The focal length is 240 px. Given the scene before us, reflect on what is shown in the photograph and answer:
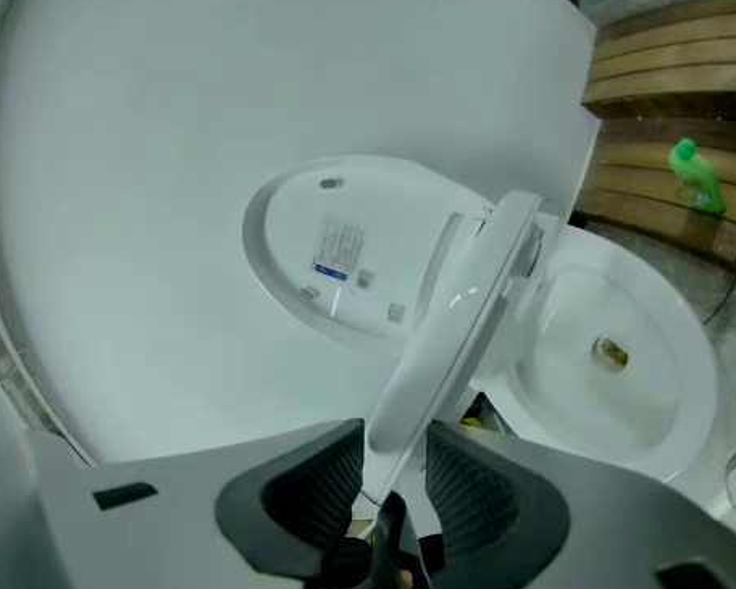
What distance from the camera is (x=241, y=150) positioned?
0.50 m

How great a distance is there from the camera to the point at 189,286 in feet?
2.01

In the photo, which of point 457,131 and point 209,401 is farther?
point 209,401

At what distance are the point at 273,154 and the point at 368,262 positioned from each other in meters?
0.33

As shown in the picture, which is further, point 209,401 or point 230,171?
point 209,401

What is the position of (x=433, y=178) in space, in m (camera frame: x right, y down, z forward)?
(0.122, -0.228, 0.440)

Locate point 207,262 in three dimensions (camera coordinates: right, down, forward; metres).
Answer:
(-0.422, -0.088, 0.592)

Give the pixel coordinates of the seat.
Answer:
[452,339]

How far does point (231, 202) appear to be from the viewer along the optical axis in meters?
0.54

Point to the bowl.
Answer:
[614, 355]

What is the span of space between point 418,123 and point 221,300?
0.67m

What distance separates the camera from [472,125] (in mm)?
503

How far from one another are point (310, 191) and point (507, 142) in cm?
50.9

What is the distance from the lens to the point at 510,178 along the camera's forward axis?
55.5cm

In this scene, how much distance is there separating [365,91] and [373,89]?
0.02 meters

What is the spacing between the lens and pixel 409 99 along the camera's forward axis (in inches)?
18.88

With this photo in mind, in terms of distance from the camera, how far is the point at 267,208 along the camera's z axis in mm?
542

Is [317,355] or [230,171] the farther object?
[317,355]

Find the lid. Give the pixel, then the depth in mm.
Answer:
[341,249], 555 mm

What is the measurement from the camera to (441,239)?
20.29 inches
